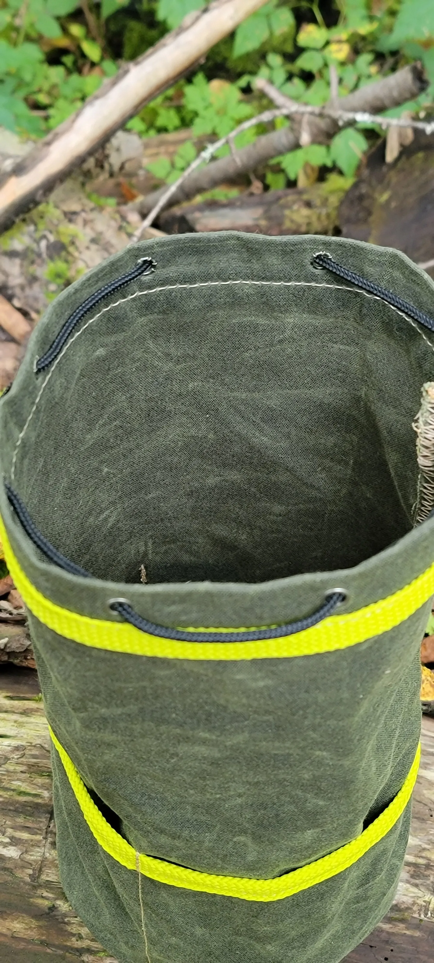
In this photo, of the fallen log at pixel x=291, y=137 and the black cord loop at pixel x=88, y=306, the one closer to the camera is the black cord loop.
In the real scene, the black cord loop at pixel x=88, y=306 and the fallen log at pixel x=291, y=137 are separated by 690 mm, point to point.
